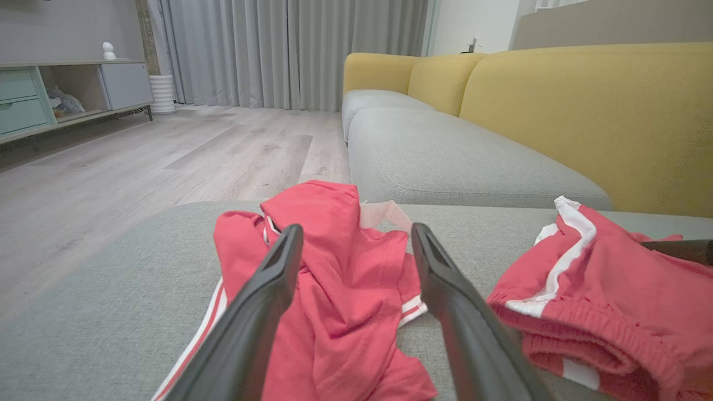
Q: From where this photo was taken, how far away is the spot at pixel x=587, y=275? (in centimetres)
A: 18.0 cm
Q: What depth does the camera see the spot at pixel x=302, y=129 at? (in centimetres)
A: 245.1 cm
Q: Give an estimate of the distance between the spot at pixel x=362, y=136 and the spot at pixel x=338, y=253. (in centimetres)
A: 87.7 cm
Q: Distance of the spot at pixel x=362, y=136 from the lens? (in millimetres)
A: 1021 mm
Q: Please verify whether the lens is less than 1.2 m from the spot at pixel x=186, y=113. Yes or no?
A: no
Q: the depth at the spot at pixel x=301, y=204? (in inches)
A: 9.0 in
